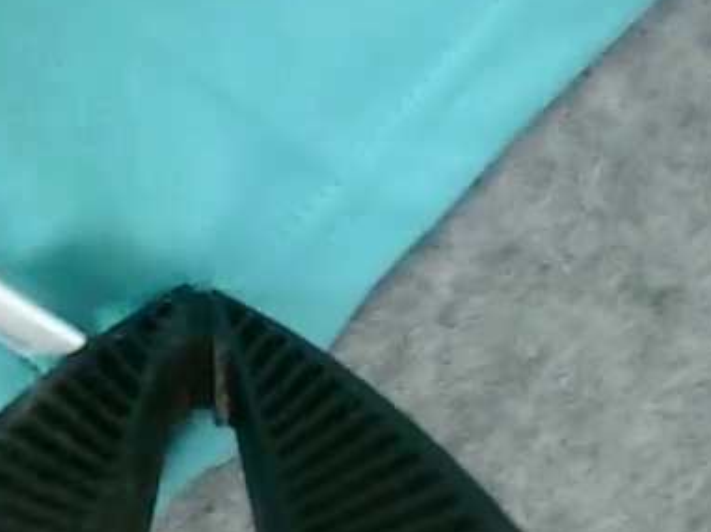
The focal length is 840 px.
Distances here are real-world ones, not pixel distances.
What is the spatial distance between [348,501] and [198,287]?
4.8 cm

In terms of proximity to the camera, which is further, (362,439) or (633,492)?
(633,492)

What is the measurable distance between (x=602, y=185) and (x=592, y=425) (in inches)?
1.72

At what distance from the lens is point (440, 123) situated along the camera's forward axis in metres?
0.132

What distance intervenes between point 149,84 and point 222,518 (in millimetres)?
73

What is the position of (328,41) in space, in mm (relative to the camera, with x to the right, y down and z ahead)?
(-4, -33, 124)

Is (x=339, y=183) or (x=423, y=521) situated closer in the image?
(x=423, y=521)

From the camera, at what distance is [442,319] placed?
14.4cm

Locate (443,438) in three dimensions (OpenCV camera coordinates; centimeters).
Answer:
(1.5, 2.9, 15.1)

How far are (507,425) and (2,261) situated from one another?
0.089 metres

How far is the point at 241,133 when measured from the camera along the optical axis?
0.124 metres

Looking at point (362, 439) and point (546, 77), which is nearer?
point (362, 439)

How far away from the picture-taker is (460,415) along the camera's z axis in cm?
15.1

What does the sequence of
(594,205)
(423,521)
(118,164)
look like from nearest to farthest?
(423,521) < (118,164) < (594,205)

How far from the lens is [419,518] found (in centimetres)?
9.1

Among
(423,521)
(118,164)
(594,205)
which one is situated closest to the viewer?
(423,521)

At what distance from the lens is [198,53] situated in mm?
120

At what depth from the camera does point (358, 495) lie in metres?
0.093

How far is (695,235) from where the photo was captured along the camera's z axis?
0.501 feet

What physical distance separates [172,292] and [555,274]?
0.065m

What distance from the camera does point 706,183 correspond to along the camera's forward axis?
15.0cm

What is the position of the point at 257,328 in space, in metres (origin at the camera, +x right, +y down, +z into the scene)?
(-0.014, 0.009, 0.119)

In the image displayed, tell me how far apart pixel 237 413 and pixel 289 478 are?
2.1 cm
